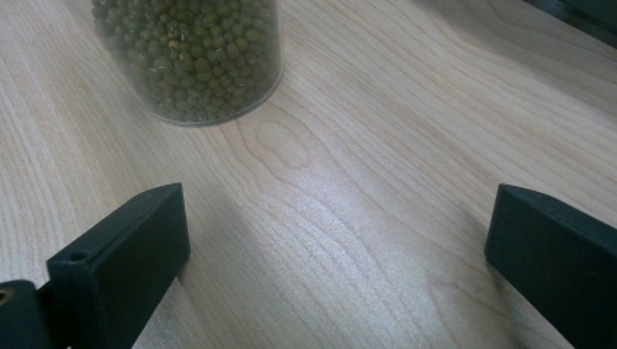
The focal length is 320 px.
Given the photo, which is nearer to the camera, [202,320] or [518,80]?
[202,320]

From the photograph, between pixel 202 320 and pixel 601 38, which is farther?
pixel 601 38

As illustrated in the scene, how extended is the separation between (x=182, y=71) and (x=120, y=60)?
18 millimetres

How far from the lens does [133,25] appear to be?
0.072 meters

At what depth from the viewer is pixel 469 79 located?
104mm

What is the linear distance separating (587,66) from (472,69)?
0.039 metres

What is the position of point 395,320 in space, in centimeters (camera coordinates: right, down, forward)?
(2.0, 3.3, 7.2)

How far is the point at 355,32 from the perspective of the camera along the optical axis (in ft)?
0.376

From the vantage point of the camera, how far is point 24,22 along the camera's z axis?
12.0 cm

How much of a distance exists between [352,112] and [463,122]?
1.33 inches

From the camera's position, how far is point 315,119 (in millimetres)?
97

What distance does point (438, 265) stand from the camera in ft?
0.253

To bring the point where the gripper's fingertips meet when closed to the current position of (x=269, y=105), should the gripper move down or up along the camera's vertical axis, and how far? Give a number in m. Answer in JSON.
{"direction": "up", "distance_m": 0.028}

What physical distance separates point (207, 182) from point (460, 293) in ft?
0.230

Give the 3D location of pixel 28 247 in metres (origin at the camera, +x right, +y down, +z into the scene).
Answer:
(-0.072, 0.019, 0.081)

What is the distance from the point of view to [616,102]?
0.099 meters

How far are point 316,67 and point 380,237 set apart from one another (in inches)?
2.39

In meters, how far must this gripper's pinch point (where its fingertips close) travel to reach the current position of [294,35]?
0.058

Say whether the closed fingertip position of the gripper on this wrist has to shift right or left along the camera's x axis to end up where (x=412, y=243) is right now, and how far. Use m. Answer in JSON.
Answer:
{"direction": "right", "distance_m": 0.018}

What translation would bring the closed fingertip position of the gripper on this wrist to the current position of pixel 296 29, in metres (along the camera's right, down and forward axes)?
(-0.013, -0.060, 0.004)

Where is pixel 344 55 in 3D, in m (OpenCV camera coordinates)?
(0.013, -0.041, 0.109)

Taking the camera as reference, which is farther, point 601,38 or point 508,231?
point 601,38

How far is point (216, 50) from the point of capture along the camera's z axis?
7.8 cm

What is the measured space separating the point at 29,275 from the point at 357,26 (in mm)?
124

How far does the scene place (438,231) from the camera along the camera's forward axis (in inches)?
3.18
